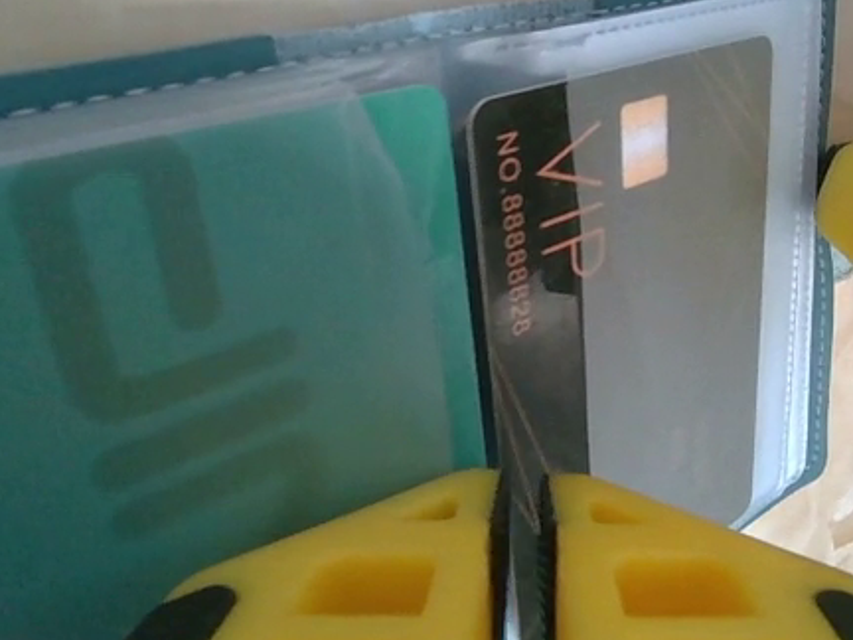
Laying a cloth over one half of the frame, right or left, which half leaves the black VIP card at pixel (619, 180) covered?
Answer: right
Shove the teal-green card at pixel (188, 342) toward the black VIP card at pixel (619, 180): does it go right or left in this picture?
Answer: right
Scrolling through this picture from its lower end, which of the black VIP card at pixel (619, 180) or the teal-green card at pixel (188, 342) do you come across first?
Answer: the teal-green card
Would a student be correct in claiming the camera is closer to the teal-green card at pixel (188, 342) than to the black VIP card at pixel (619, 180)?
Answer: yes
